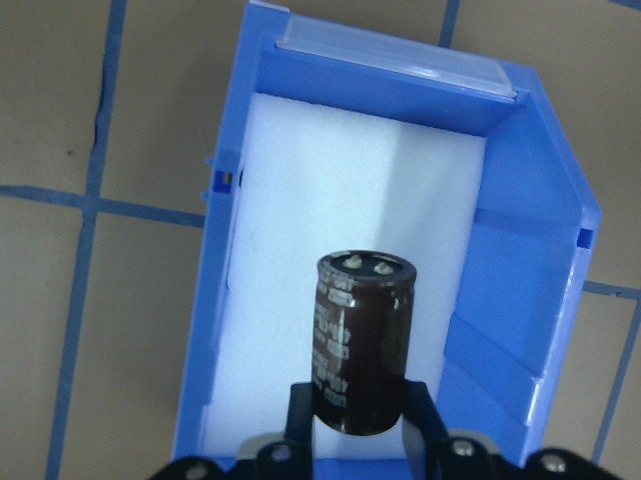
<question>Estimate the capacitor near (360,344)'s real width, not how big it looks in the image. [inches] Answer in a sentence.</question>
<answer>The width across the capacitor near (360,344) works out to 1.2 in.</answer>
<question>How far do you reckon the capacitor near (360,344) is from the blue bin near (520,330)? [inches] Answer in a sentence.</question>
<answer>Measured in 3D, the distance from the capacitor near (360,344) to the blue bin near (520,330) is 7.9 in.</answer>
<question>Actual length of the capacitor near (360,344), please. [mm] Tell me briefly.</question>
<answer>The estimated length of the capacitor near (360,344) is 60 mm.</answer>
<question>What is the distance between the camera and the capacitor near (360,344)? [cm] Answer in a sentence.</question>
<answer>The distance from the camera to the capacitor near (360,344) is 14.4 cm.</answer>
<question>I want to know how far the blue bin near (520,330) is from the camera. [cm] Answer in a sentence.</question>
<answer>The distance from the camera to the blue bin near (520,330) is 30.3 cm.</answer>
